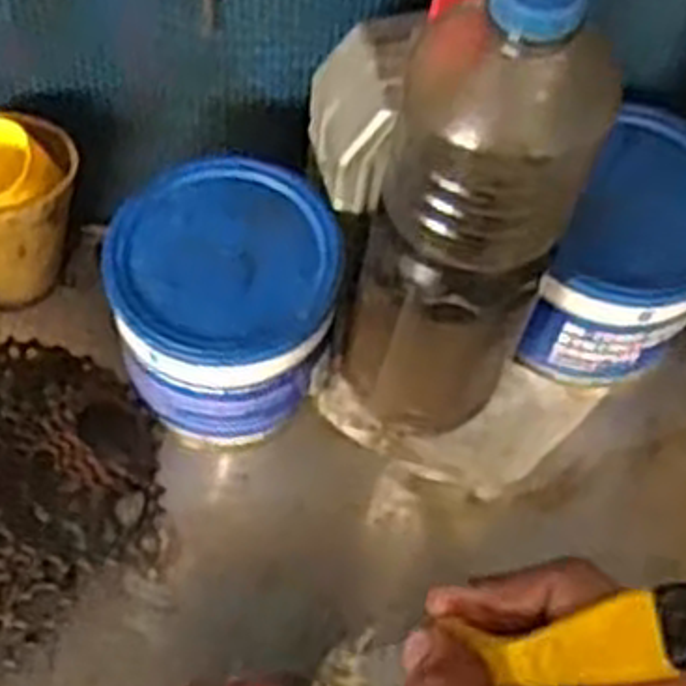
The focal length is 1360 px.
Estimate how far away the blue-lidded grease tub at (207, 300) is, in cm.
62.6
